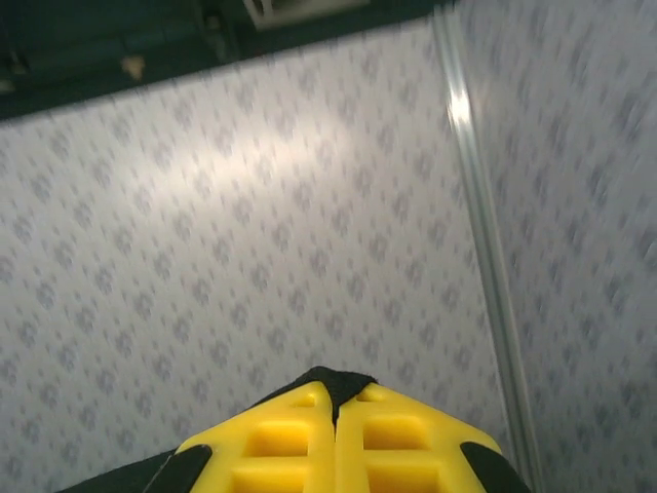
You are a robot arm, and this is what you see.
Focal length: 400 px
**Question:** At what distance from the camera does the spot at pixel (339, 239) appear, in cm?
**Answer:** approx. 76.2 cm

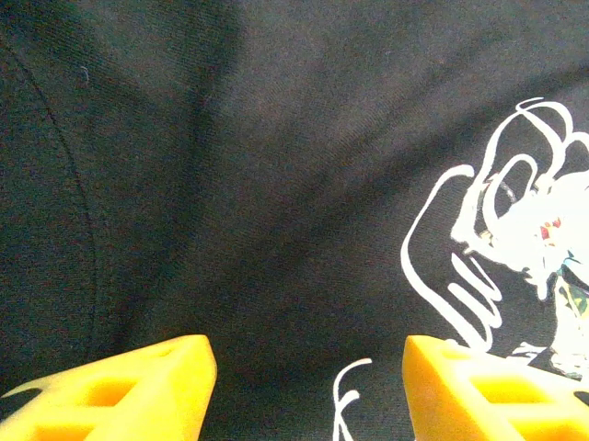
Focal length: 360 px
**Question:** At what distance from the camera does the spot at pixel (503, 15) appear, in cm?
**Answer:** approx. 12.7 cm

